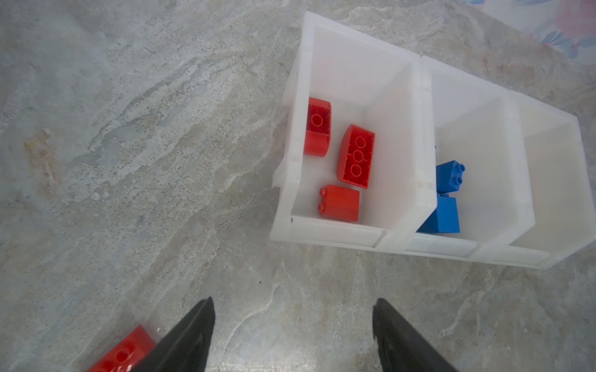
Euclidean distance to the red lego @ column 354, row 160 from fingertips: 17.2 centimetres
